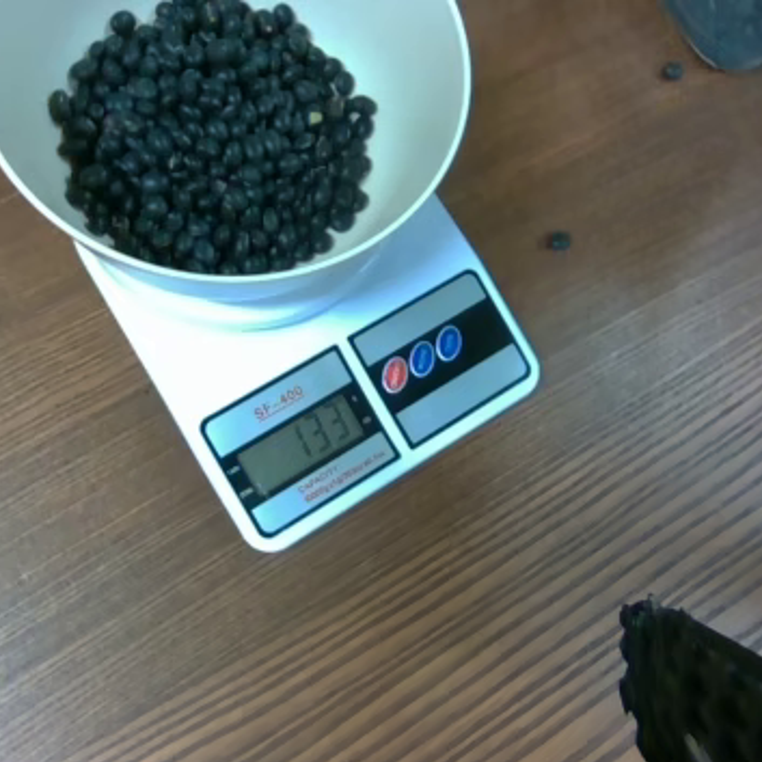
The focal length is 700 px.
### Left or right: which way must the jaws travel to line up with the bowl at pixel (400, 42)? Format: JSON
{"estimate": "right"}

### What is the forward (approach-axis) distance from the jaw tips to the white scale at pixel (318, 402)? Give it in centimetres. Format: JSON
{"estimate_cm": 19.2}

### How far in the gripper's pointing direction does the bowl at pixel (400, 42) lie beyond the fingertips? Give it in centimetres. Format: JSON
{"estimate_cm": 23.6}

